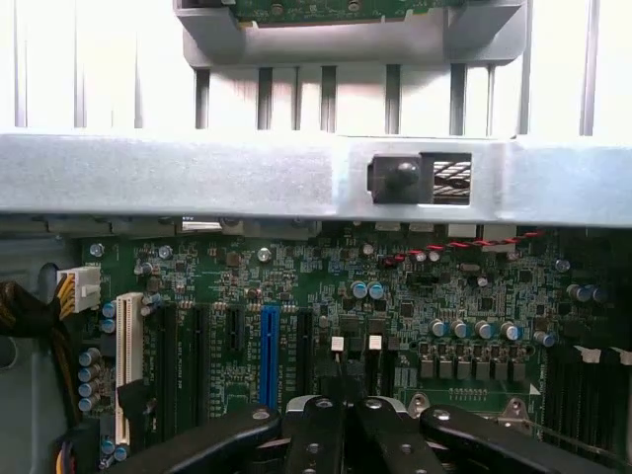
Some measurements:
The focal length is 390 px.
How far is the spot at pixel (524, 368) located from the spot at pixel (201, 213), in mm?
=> They're about 215 mm apart.
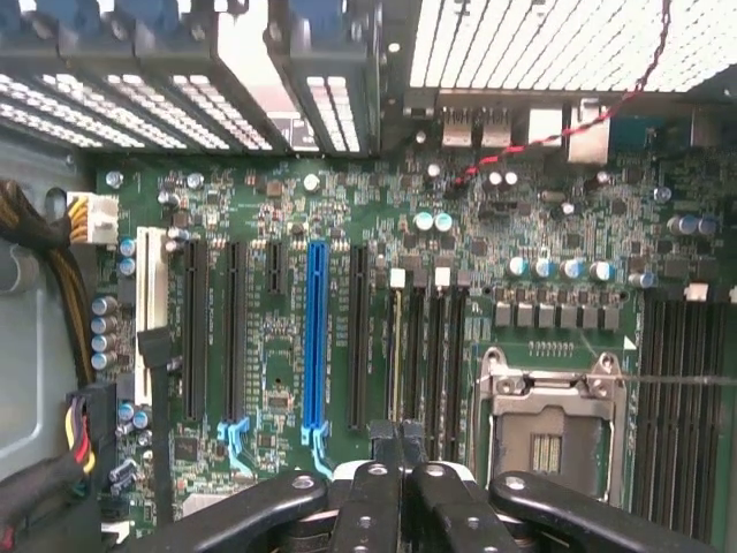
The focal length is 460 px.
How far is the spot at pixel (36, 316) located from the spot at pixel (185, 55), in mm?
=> They're about 154 mm apart.
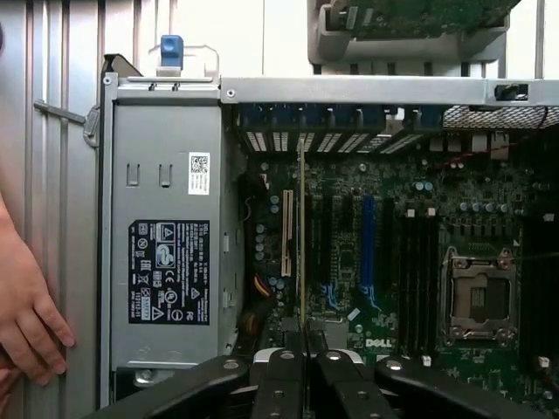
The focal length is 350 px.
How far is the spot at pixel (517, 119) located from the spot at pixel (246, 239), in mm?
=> They're about 260 mm apart.
